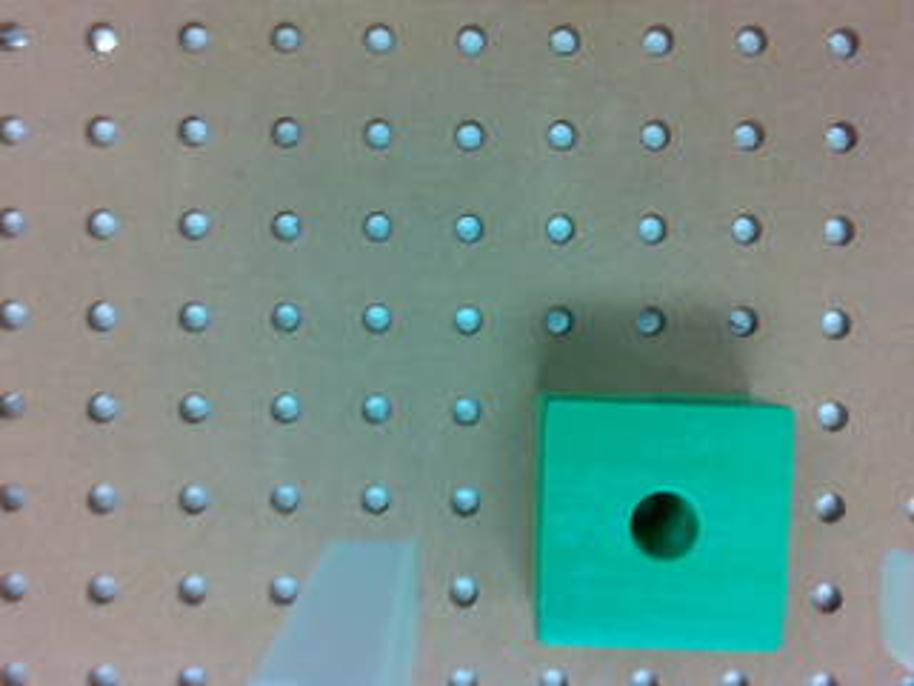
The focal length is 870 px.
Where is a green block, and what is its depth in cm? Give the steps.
Pixel: (664, 504)
Edge pixels: (659, 648), (667, 397)
Span in pixels = sqrt((667 - 659)^2 + (648 - 397)^2) = 251 px
Physical span ≈ 6.1 cm
Distance from the camera = focal length * physical span / span in pixels = 870 * 6.1 / 251 = 21.1 cm
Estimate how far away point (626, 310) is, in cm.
24.2
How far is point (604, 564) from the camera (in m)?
0.212
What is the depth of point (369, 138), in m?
0.242
